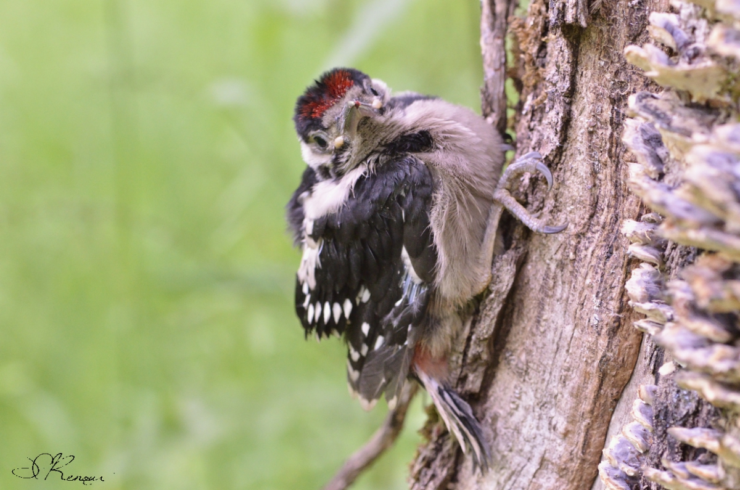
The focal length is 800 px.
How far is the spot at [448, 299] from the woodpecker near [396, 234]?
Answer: 32 mm
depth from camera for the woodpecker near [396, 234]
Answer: 313 mm
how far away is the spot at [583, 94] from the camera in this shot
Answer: 267 mm
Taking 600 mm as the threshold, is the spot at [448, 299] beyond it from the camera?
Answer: no
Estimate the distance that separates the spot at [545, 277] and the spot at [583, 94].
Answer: 65 mm
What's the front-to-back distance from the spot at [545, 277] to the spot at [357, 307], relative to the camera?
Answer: 53 mm
